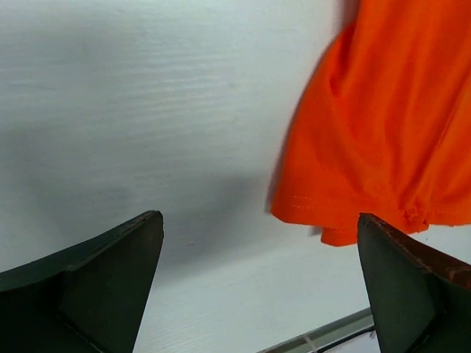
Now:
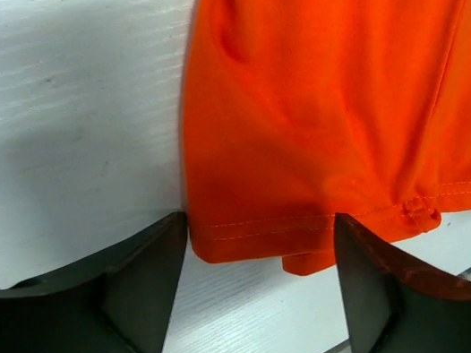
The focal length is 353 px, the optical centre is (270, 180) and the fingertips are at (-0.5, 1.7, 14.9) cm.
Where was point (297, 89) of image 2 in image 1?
[363, 119]
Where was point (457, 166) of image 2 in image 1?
[442, 192]
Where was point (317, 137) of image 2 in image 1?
[366, 151]
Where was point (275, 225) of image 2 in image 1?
[326, 206]
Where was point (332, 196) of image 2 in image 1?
[365, 194]
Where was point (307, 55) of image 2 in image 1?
[373, 99]
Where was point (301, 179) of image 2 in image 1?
[350, 178]
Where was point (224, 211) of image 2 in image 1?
[299, 190]
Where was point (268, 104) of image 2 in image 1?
[344, 125]
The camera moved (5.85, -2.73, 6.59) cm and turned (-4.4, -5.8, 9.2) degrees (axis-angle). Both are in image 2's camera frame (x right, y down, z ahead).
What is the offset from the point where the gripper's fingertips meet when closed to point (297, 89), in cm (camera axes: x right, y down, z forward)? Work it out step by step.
Match in image 1: (363, 119)
Lens distortion: small
Without the rotation = (363, 119) rotated by (4.4, 5.8, -9.2) degrees = (390, 70)
Shift in x = 390 − 297 = 93 px
Pixels from centre = 390 − 270 = 120 px
Depth = (focal length × move right − pixels from centre × move ahead) / shift = (353 × 5.85 − 120 × 6.59) / 93 = (2065.05 − 790.8) / 93 = 1274.25 / 93 = 13.7 cm
Right of the camera = (x − centre x) × depth / focal length = (297 − 270) × 13.7 / 353 = 1.0 cm
Down from the camera = (y − centre y) × depth / focal length = (89 − 180) × 13.7 / 353 = -3.5 cm
From the fingertips = (right, down, depth) − fingertips = (1.0, -3.5, 13.7) − (-0.5, 1.7, 14.9) = (1.5, -5.2, -1.2) cm
Between the fingers? no
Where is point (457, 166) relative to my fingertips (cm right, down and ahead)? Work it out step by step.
Match in image 1: (442, 192)
Lens distortion: small
Without the rotation = (442, 192) rotated by (4.4, 5.8, -9.2) degrees = (487, 133)
Shift in y = 133 − 166 = -33 px
Pixels from centre = 133 − 180 = -47 px
Depth = (focal length × move down − pixels from centre × move ahead) / shift = (353 × (-2.73) − (-47) × 6.59) / (-33) = (-963.69 − (-309.73)) / (-33) = -653.96 / (-33) = 19.8 cm
Right of the camera = (x − centre x) × depth / focal length = (457 − 270) × 19.8 / 353 = 10.5 cm
Down from the camera = (y − centre y) × depth / focal length = (166 − 180) × 19.8 / 353 = -0.8 cm
From the fingertips = (right, down, depth) − fingertips = (10.5, -0.8, 19.8) − (-0.5, 1.7, 14.9) = (11.0, -2.5, 4.9) cm
Between the fingers? no
